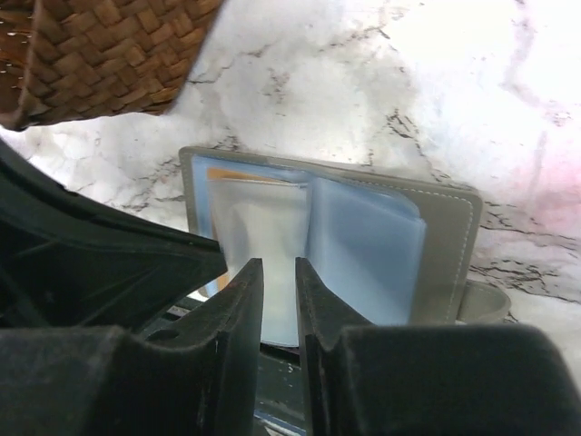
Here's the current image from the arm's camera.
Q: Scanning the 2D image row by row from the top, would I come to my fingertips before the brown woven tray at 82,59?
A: No
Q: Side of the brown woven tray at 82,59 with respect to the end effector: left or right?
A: Left
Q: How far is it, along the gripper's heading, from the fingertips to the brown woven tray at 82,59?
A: 6.2 cm
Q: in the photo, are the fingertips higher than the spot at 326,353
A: Yes
